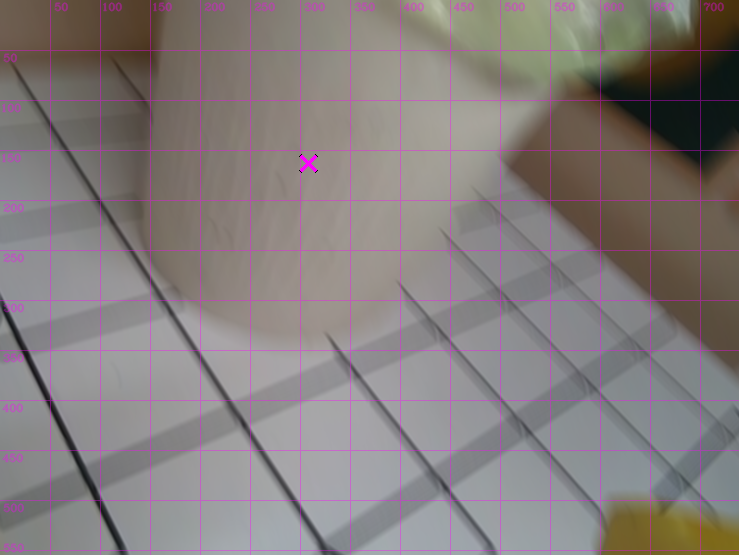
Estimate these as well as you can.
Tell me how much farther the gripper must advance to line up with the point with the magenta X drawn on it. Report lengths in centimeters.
about 25.2 cm
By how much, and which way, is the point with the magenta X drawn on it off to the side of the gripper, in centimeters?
right by 0.7 cm
